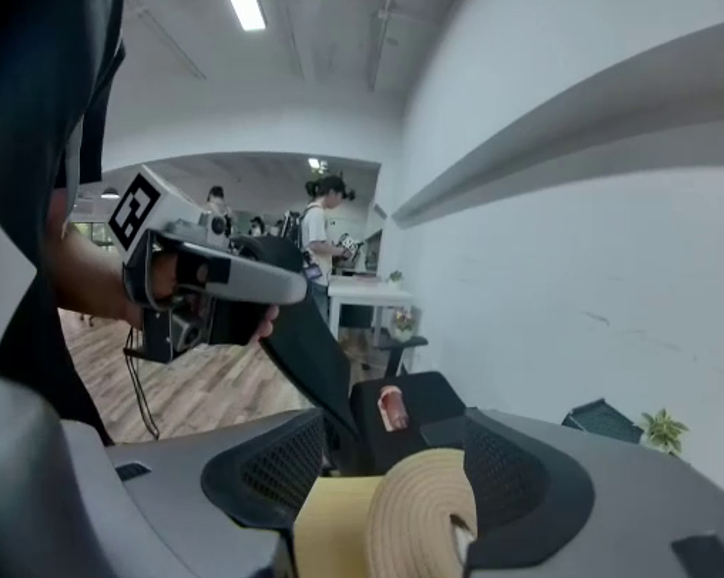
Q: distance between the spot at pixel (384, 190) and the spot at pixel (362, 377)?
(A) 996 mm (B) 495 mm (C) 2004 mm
C
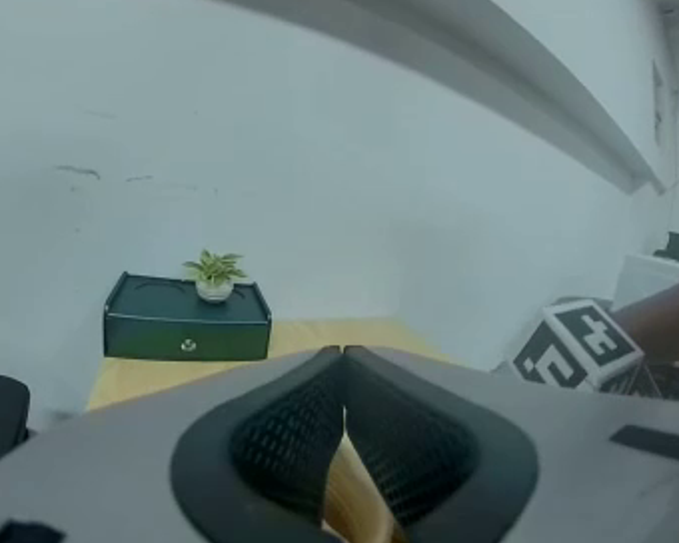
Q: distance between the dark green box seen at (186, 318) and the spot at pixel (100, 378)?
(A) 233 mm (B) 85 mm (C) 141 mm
C
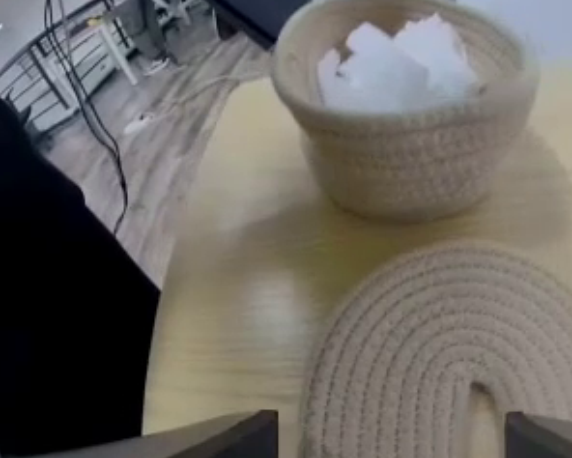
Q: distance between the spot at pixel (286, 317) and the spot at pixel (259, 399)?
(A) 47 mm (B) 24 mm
A
